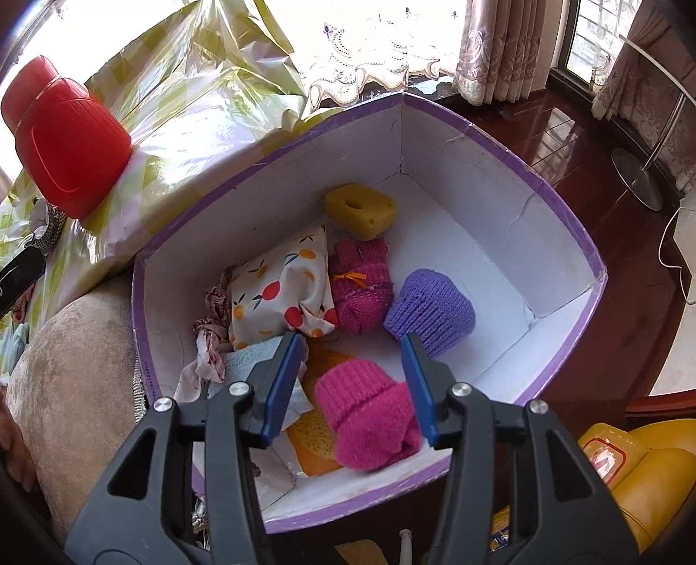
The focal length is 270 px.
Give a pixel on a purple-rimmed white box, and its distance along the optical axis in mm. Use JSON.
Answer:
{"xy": [566, 209], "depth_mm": 144}

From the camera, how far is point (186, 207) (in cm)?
17.6

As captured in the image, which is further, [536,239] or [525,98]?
[525,98]

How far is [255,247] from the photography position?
11.09 inches

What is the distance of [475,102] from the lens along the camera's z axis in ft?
2.934

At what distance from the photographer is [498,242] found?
0.233 m

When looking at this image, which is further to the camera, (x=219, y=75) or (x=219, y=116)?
(x=219, y=75)

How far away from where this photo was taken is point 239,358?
0.200 meters

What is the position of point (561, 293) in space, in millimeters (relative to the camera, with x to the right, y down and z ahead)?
(175, 19, 173)

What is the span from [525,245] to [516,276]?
0.132 ft

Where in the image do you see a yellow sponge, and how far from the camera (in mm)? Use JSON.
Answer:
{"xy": [361, 213], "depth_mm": 248}

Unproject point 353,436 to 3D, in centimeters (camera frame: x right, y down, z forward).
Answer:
(0.1, 10.5, 14.7)

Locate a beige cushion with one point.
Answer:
(74,365)

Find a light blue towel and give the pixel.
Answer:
(248, 361)

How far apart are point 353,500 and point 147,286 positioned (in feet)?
0.750

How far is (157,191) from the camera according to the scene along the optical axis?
173 millimetres

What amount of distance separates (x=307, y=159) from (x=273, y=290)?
12.2 centimetres

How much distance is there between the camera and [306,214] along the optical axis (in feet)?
0.945

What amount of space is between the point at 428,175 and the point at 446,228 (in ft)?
0.205

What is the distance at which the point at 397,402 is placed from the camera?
0.497ft

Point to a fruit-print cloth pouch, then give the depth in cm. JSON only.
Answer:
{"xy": [279, 291], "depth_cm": 20.1}

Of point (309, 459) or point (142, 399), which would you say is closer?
point (142, 399)
